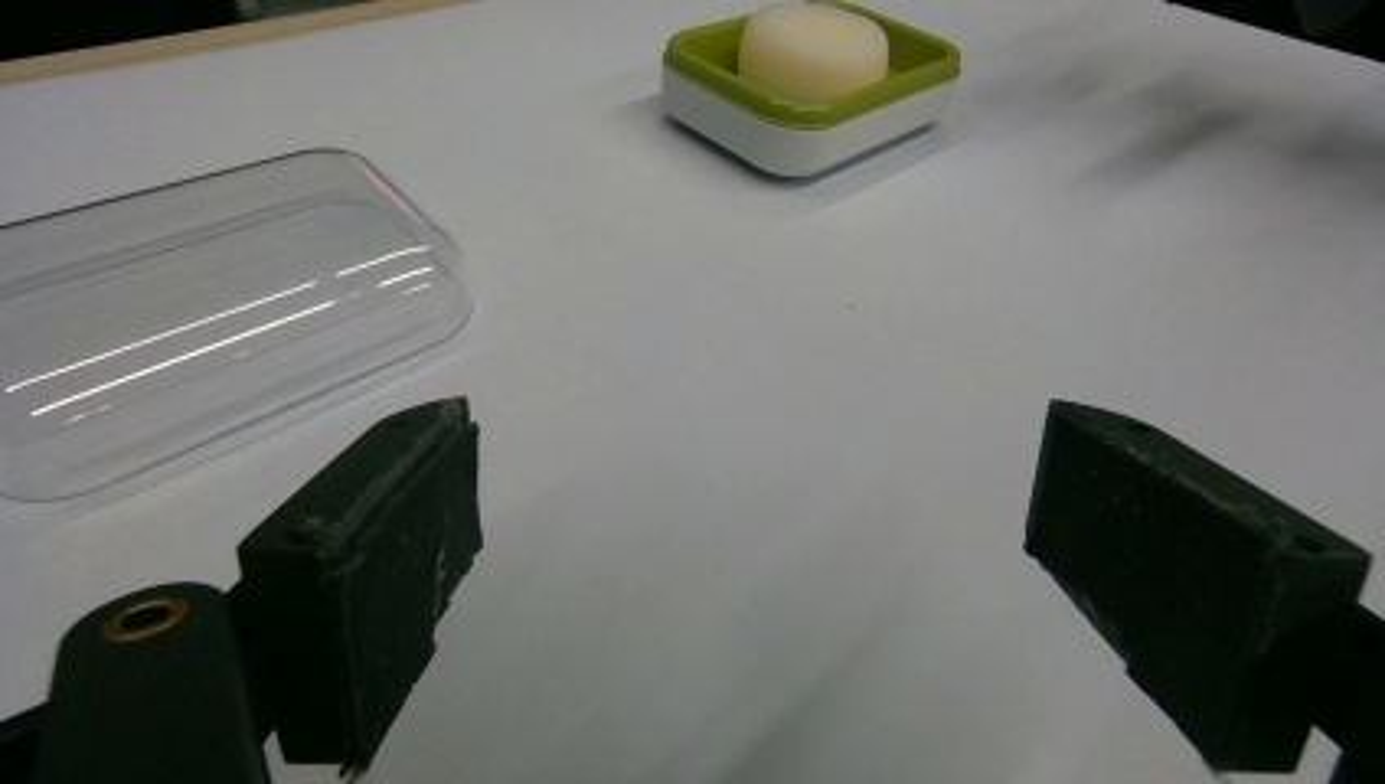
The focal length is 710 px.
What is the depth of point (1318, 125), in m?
0.421
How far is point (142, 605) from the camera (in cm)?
6.1
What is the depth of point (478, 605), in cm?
17.0
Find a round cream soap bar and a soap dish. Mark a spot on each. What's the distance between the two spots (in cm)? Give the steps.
Round cream soap bar: at (814, 50), depth ≈ 30.7 cm
Soap dish: at (792, 138), depth ≈ 29.6 cm
Offset across the image ≈ 4.4 cm
Depth offset = 30.7 − 29.6 = 1.1 cm
Total distance = √(offset across the image² + depth offset²) = √(4.4² + 1.1²) = 4.5 cm
